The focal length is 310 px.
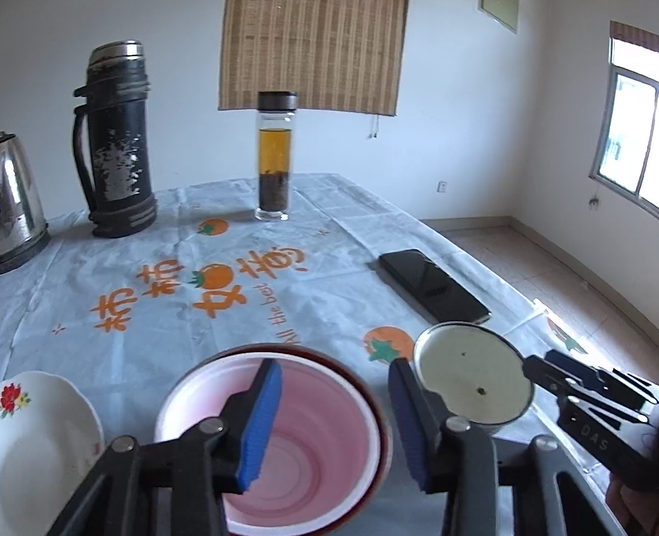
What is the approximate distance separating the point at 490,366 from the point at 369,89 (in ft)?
6.624

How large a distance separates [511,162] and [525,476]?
335.4cm

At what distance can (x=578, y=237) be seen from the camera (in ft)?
7.562

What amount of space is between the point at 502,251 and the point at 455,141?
1.079 meters

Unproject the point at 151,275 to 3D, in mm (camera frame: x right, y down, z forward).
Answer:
(-232, 6, 352)

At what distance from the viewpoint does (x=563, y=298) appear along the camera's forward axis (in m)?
1.957

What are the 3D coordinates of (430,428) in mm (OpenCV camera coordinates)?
(30, 46, 77)

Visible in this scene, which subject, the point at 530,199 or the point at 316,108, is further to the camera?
the point at 530,199

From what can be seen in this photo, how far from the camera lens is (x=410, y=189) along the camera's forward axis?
7.651ft

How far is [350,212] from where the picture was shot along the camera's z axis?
0.582 meters

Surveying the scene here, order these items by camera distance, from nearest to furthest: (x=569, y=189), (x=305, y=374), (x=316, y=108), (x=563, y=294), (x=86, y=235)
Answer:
(x=305, y=374) → (x=86, y=235) → (x=316, y=108) → (x=563, y=294) → (x=569, y=189)

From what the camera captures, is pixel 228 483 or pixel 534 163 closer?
pixel 228 483

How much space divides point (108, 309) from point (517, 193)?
361.4 centimetres

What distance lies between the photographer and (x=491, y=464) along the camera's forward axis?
5.6 centimetres

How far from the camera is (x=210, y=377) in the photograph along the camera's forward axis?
0.170 meters

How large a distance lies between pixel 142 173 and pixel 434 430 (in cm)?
54.1

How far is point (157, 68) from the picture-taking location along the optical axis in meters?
1.220

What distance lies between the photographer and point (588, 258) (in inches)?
87.27

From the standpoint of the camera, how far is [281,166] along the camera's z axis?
48.7cm

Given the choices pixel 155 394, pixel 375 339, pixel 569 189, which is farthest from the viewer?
pixel 569 189

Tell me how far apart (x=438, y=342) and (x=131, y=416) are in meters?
0.268

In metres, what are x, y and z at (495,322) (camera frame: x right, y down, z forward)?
(0.204, 0.065, 0.335)

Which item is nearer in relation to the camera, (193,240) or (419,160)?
(193,240)
